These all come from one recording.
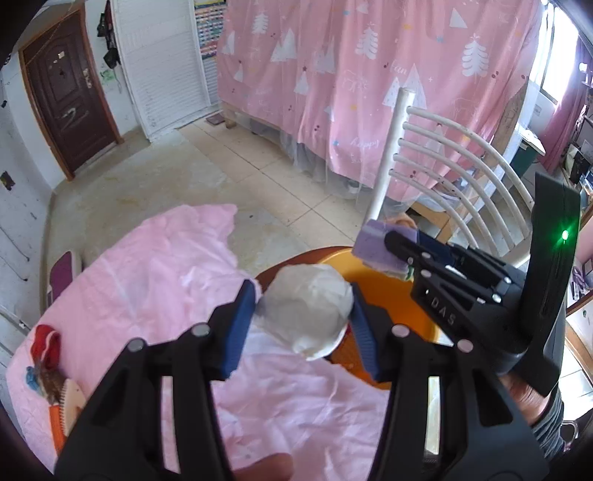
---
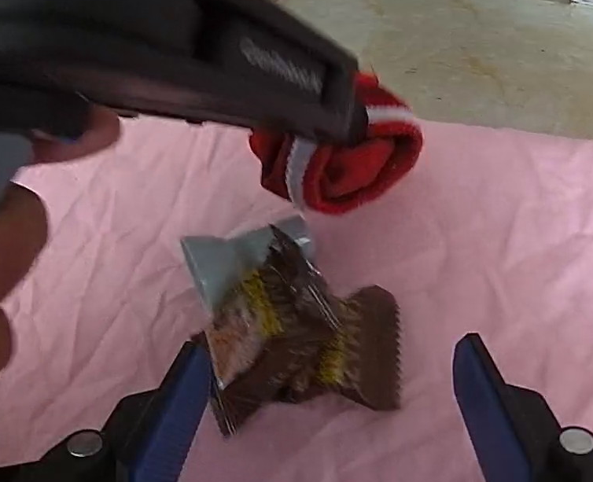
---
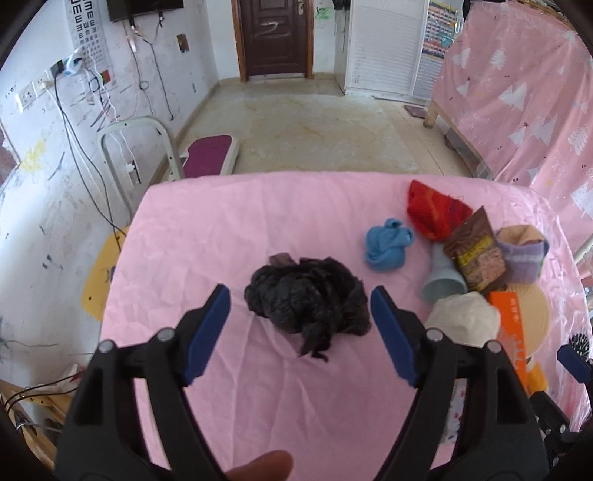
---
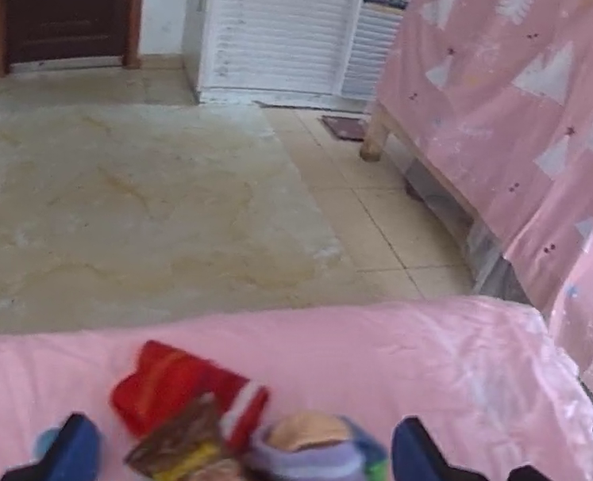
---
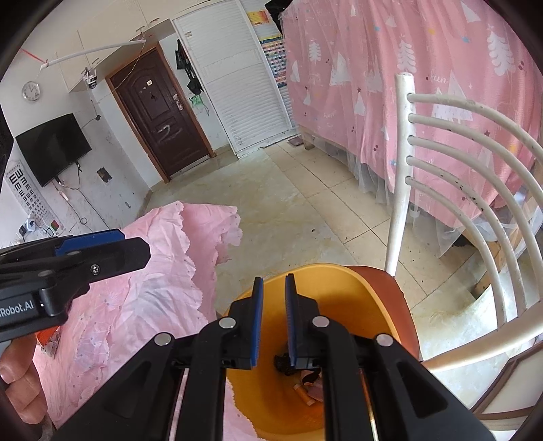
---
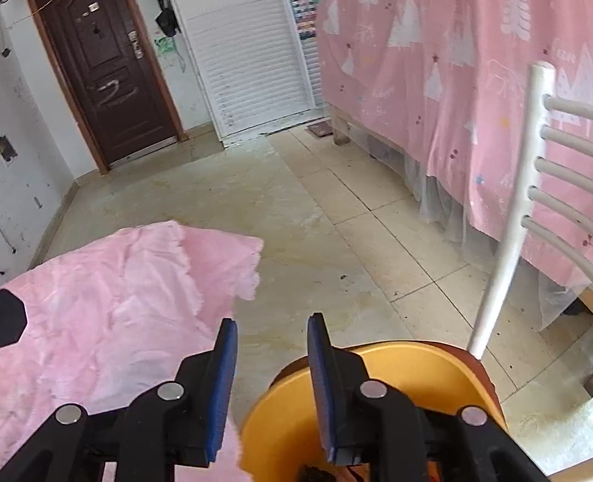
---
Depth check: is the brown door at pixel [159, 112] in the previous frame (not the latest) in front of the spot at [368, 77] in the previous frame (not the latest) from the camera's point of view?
No

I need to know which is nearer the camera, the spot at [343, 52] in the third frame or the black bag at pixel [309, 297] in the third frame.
black bag at pixel [309, 297] in the third frame

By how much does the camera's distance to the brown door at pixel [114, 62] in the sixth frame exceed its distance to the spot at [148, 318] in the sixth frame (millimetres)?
2062

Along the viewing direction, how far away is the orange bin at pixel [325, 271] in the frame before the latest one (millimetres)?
276

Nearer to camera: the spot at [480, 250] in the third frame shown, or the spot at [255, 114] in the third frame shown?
spot at [480, 250] in the third frame shown

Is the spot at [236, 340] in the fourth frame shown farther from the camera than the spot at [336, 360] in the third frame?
Yes

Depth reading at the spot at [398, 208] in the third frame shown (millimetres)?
184

